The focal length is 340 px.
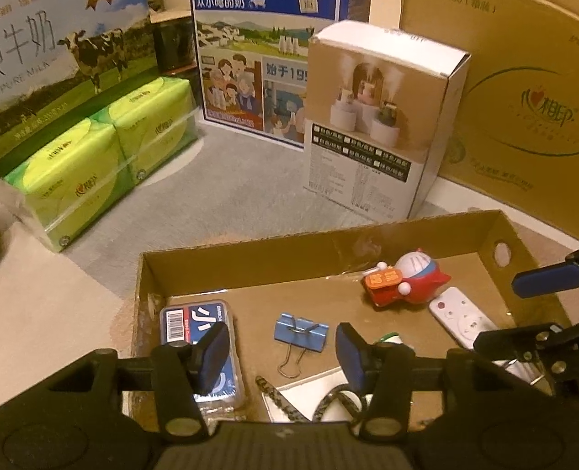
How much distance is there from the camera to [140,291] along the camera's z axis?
0.746ft

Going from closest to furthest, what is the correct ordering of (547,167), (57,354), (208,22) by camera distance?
(57,354) < (547,167) < (208,22)

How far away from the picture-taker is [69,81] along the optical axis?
30.5 centimetres

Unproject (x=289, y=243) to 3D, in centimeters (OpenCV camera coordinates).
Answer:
(0.0, 0.7, 27.0)

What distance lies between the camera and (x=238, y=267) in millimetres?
280

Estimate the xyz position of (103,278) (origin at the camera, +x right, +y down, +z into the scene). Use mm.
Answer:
(-188, 43, 306)

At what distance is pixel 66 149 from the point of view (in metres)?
0.302

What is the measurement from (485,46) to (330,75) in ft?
0.621

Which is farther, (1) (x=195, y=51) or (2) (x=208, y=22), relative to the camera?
(1) (x=195, y=51)

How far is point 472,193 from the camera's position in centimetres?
41.2

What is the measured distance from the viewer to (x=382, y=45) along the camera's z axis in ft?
0.847

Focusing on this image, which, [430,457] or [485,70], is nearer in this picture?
[430,457]

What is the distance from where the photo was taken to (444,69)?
9.12 inches

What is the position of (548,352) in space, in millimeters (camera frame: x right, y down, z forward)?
(119, 53, 116)

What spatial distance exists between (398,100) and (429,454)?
27.3cm

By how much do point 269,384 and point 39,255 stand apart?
30.7 centimetres

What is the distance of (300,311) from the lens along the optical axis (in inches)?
11.34

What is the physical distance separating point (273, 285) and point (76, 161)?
24.4 centimetres

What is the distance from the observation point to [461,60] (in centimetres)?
25.2

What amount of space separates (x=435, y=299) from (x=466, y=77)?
0.252 meters

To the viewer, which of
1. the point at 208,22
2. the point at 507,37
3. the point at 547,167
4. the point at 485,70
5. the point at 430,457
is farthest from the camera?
the point at 208,22

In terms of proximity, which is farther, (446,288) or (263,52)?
(263,52)

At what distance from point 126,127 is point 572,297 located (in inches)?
22.11
